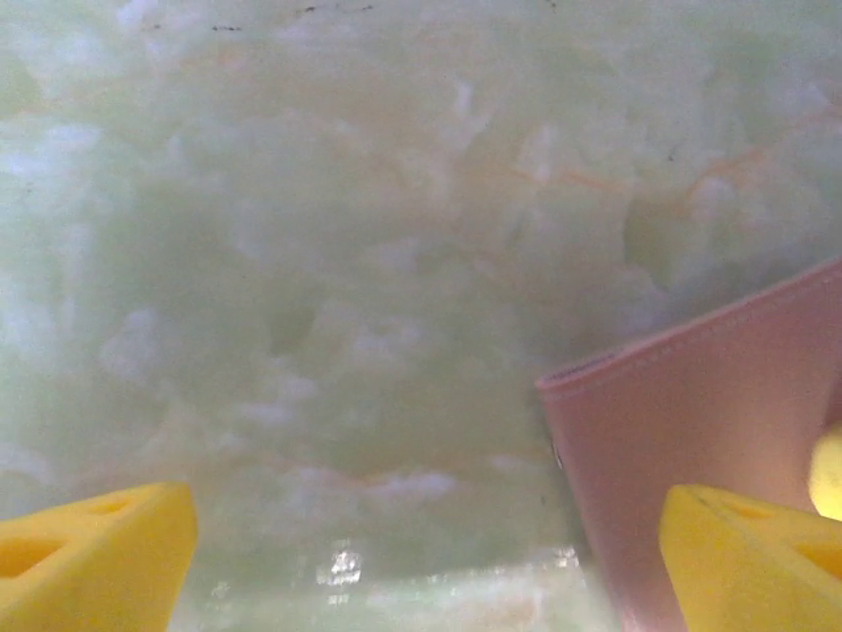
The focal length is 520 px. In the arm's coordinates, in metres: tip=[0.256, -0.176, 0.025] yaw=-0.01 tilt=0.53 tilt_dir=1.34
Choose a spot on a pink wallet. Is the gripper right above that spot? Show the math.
Pink wallet: pixel (724, 400)
Where the gripper would land: (418, 456)
Gap right in the picture ~ 0.061 m
Gap up in the picture ~ 0.014 m
Picture right, in the arm's axes = (cos(yaw), sin(yaw)) = (cos(-0.01), sin(-0.01)) = (1.000, -0.010)
Picture up, in the arm's axes = (-sin(yaw), cos(yaw)) = (0.010, 1.000)
Move = gap right * picture right + gap up * picture up = 0.061 * (1.000, -0.010) + 0.014 * (0.010, 1.000) = (0.061, 0.013) m
Target = tip + move = (0.256, -0.176) + (0.061, 0.013) = (0.317, -0.163) m
Length of the move = sqrt(0.061**2 + 0.013**2) = 0.062 m
Lined up (within 0.02 m)? 0.062 >= 0.02, so no
